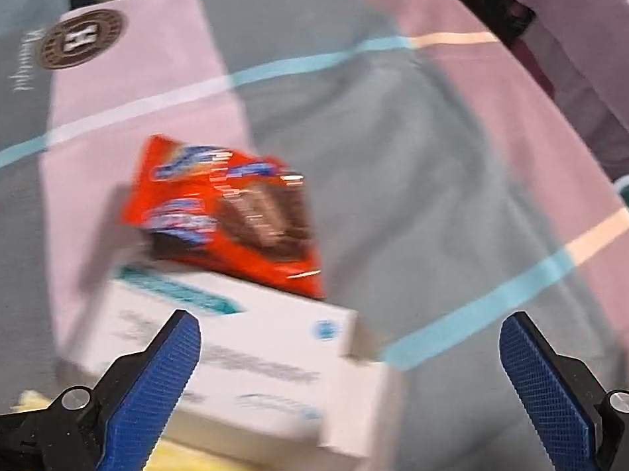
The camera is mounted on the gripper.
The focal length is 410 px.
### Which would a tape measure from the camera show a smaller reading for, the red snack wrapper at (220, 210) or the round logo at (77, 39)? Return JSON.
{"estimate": "the red snack wrapper"}

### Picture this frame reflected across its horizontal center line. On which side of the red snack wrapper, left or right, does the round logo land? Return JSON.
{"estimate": "left"}

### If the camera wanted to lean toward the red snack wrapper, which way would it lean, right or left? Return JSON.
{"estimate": "left"}

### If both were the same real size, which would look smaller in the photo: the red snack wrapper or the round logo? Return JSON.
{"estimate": "the round logo"}

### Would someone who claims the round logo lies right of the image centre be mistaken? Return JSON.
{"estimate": "yes"}

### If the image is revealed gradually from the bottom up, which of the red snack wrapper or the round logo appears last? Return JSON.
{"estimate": "the round logo"}

